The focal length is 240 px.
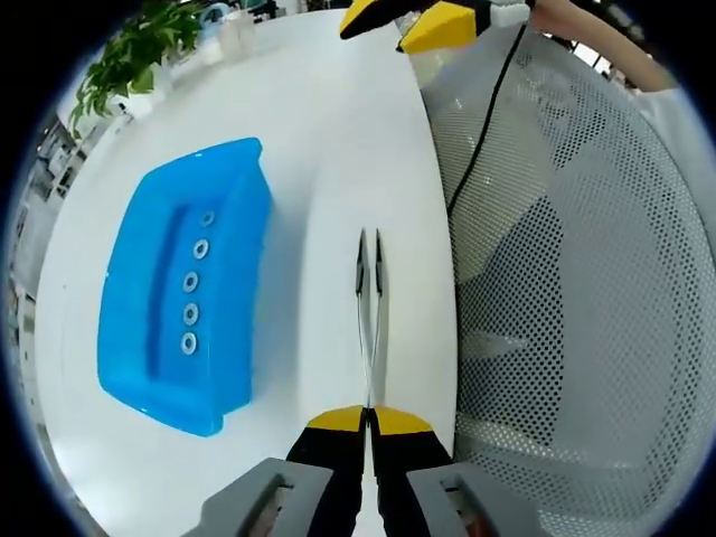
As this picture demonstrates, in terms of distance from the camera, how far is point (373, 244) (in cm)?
15.6

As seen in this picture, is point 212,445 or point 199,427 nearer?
point 199,427

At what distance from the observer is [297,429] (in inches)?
4.88

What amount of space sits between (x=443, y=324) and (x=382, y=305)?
0.041 meters

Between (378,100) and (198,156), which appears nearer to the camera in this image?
(198,156)

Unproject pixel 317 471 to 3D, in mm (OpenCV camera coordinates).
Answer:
(-16, 52, 52)

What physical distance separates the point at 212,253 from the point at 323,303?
0.097 m

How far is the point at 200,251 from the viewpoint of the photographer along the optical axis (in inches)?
5.75

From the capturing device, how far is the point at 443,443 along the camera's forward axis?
12.5cm

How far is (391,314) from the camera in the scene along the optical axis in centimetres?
14.5

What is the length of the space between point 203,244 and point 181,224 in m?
0.042

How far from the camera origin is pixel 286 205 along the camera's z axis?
16.1 cm

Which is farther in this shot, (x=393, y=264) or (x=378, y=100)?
(x=378, y=100)

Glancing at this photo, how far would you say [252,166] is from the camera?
0.117 meters

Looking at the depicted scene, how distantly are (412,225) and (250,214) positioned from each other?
0.361ft

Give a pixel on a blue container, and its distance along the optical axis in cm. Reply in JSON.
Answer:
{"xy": [169, 302], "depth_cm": 13.5}

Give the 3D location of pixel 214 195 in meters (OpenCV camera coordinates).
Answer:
(-0.132, -0.081, 0.154)

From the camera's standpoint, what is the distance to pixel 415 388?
0.441 feet
